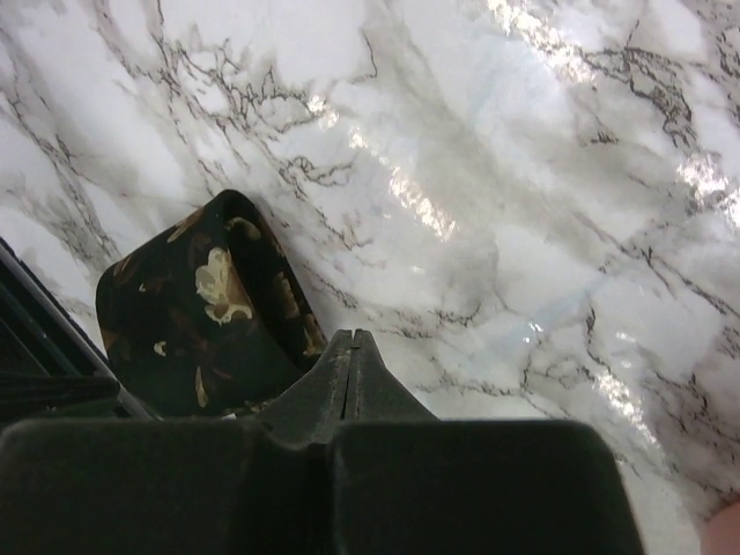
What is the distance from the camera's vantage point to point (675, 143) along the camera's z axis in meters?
0.14

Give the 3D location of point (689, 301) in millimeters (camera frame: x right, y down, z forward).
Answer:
(106, 7, 150)

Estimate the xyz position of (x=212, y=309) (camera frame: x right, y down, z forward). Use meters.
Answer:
(-0.061, 0.011, 0.172)

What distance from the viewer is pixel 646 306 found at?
0.512ft

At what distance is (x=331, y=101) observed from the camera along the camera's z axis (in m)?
0.18

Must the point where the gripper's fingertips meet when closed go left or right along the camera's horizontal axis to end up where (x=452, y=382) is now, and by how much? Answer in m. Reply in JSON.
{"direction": "right", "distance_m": 0.040}

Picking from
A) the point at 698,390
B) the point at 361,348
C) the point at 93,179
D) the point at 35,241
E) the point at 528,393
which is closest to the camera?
the point at 361,348

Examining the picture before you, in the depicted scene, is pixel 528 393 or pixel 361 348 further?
pixel 528 393

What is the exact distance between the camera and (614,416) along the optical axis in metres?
0.17

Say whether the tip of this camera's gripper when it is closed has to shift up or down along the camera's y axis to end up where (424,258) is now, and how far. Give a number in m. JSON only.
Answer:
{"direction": "up", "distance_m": 0.028}

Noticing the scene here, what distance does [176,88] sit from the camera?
0.685 feet

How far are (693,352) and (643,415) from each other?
0.100 feet

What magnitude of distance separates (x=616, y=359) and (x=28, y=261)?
1.150ft

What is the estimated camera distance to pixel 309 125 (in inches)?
7.37

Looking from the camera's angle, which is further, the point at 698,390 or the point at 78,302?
the point at 78,302

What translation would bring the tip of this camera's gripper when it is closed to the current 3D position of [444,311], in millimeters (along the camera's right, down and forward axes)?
(36, -7, 39)

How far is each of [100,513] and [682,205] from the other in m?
0.17

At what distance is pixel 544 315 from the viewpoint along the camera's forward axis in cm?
17.1

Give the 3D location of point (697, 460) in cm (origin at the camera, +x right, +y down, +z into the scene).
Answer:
(11.9, 6.6, 16.4)

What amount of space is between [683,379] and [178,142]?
0.771 feet

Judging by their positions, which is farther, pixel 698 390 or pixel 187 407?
pixel 187 407

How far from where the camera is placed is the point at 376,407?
0.08 m

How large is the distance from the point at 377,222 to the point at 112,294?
113mm

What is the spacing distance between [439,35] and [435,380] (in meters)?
0.14

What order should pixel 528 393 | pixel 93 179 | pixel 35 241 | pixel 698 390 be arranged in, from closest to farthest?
pixel 698 390 < pixel 528 393 < pixel 93 179 < pixel 35 241

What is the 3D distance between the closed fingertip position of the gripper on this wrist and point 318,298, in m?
0.07

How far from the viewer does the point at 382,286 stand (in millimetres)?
196
